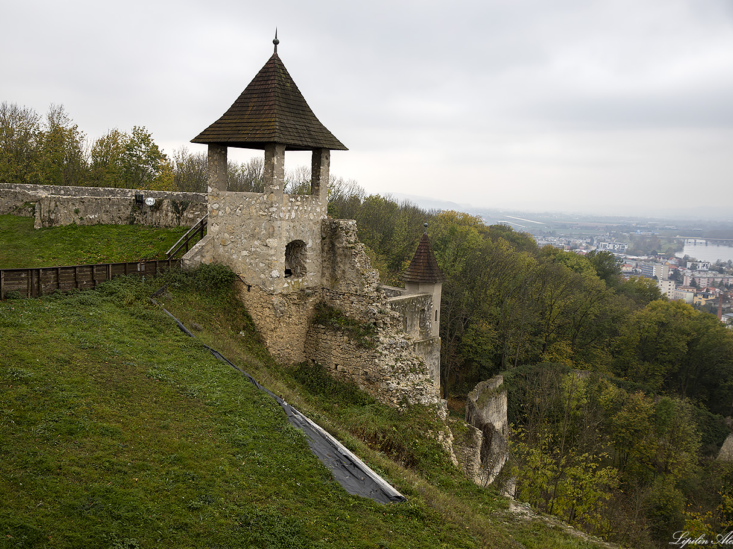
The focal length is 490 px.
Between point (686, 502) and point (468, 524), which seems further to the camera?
point (686, 502)

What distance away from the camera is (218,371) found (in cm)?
968

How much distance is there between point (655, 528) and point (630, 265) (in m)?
64.8

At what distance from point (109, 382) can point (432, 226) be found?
41.4 meters

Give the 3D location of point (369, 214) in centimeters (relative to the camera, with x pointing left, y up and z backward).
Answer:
(-24, 527, -4265)

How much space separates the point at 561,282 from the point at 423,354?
27.3m

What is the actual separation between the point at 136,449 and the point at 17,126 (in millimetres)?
31516

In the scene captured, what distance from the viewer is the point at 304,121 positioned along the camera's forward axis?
46.4 feet

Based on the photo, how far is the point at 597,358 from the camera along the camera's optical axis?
41.3m

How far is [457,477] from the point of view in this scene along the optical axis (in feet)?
35.4

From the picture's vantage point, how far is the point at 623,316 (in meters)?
43.6

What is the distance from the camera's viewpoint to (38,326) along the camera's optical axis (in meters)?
9.47

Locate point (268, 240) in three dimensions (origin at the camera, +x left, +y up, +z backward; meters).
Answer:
(2.67, 0.94, -13.23)

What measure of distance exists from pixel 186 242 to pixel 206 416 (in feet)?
27.3

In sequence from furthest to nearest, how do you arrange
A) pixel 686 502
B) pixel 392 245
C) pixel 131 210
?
pixel 392 245 > pixel 686 502 > pixel 131 210

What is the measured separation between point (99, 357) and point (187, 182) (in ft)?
96.1

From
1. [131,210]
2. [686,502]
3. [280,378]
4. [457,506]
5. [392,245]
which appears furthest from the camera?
[392,245]

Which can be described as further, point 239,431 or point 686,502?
point 686,502

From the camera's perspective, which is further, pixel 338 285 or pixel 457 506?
pixel 338 285

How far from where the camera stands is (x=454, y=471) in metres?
11.0

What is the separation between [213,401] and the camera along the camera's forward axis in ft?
27.7

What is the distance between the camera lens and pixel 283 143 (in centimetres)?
1294

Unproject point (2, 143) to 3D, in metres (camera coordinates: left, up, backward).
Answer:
(21.25, 7.64, -27.89)
